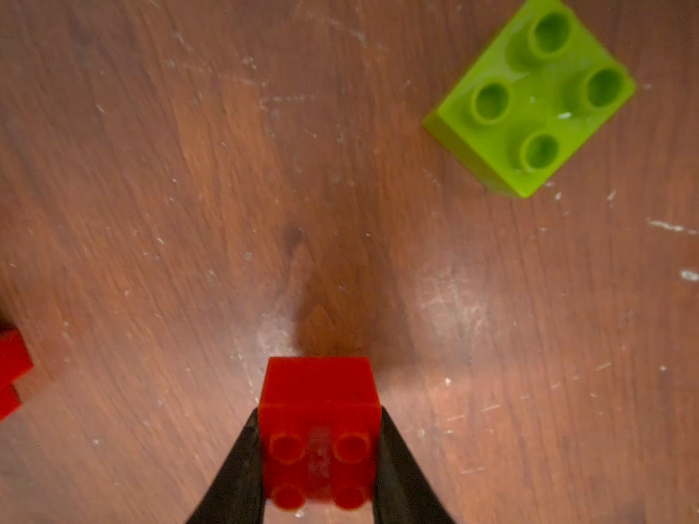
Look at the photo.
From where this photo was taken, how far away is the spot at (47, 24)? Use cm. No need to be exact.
9 cm.

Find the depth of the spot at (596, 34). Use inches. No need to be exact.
Looks like 4 in.

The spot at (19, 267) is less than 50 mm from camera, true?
no

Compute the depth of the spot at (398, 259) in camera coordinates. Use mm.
It's about 108 mm away.

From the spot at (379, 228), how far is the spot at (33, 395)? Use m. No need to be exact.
~0.18 m

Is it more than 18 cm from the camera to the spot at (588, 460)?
no

